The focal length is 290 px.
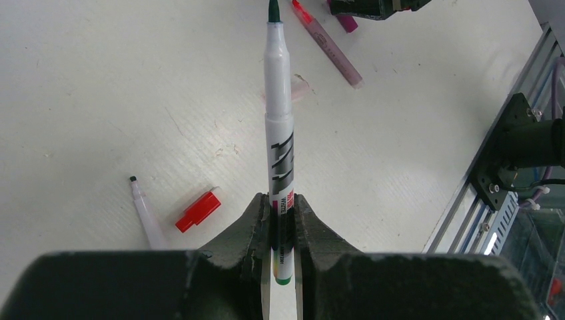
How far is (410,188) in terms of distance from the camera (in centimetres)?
32.5

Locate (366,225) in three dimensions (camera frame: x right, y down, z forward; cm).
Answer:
(8.0, 6.2, 29.0)

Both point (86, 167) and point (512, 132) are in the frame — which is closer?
point (86, 167)

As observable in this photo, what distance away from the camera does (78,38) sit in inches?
7.47

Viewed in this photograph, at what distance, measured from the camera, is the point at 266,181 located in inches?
9.61

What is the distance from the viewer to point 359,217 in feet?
0.943

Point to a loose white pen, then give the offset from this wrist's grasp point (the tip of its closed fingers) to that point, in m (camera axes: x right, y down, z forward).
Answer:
(148, 217), offset (-0.094, 0.019, 0.049)

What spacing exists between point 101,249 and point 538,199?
60.0 cm

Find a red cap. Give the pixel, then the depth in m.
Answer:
[198, 211], 0.207 m

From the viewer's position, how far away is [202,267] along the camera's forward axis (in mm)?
38

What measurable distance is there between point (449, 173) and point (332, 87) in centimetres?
19.8

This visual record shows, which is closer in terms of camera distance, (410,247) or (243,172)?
(243,172)

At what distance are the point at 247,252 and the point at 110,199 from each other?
0.158 meters

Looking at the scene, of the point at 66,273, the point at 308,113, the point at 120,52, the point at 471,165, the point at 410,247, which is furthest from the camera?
the point at 471,165

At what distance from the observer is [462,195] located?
14.63 inches

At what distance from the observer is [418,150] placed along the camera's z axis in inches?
13.25

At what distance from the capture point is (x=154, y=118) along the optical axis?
207 mm

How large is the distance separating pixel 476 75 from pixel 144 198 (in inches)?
17.60

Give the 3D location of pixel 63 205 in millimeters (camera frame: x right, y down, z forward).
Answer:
(-140, 26, 179)
